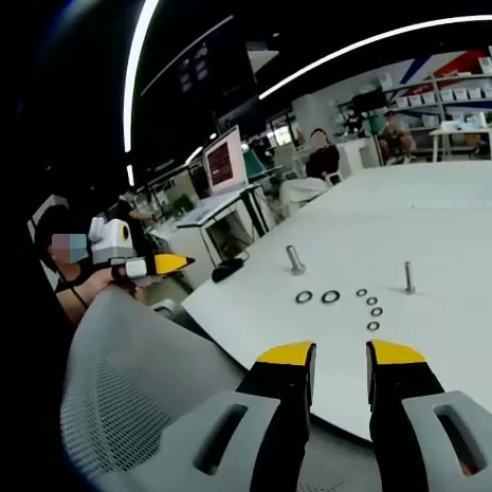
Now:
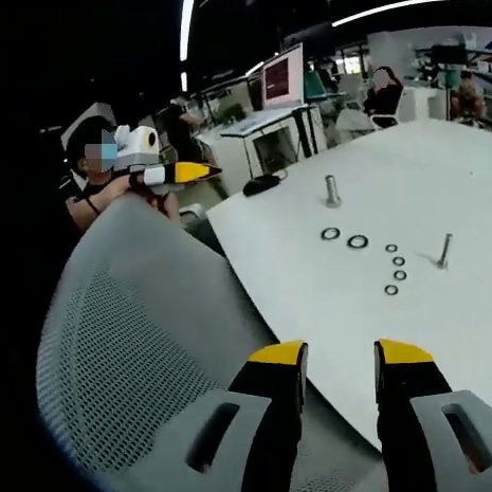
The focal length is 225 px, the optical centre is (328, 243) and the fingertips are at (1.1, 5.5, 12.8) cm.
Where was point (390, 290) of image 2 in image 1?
[372, 327]
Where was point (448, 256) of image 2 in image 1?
[413, 282]
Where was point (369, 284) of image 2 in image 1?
[351, 328]
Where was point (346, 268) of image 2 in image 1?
[326, 321]
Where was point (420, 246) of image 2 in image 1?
[386, 280]
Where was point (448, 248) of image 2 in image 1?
[410, 274]
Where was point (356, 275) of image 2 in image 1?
[337, 325]
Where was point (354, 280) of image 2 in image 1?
[337, 329]
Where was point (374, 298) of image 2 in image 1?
[359, 338]
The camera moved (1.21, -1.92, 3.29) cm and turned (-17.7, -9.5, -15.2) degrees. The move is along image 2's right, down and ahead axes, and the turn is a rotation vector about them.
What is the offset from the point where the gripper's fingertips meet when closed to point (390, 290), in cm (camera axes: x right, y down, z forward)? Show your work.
Match in image 1: (372, 327)
Lens distortion: too large to triangulate
Depth ≈ 29.6 cm
Right of the camera ≈ 8.5 cm
Down from the camera ≈ 6.5 cm
From the fingertips = (right, down, depth) - fingertips = (8.5, 6.5, 29.6) - (1.1, 5.5, 12.8) = (7.4, 1.0, 16.8) cm
Between the fingers? no
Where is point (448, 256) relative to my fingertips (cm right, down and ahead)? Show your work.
Match in image 1: (413, 282)
Lens distortion: too large to triangulate
Depth ≈ 29.1 cm
Right of the camera ≈ 17.3 cm
Down from the camera ≈ 1.9 cm
From the fingertips = (right, down, depth) - fingertips = (17.3, 1.9, 29.1) - (1.1, 5.5, 12.8) = (16.2, -3.6, 16.3) cm
Between the fingers? no
